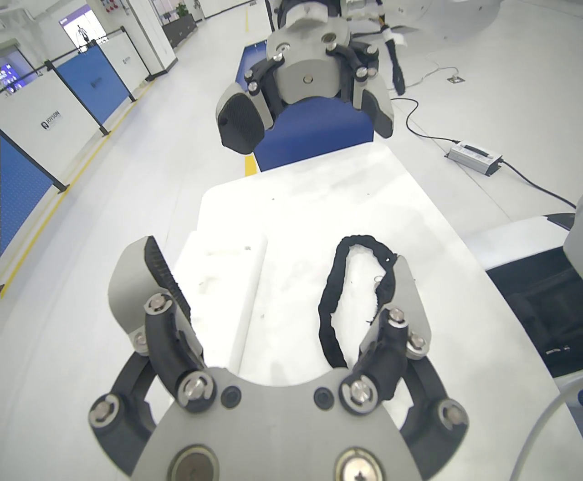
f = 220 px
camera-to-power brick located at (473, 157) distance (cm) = 124
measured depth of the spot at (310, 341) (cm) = 38
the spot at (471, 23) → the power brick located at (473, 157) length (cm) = 344
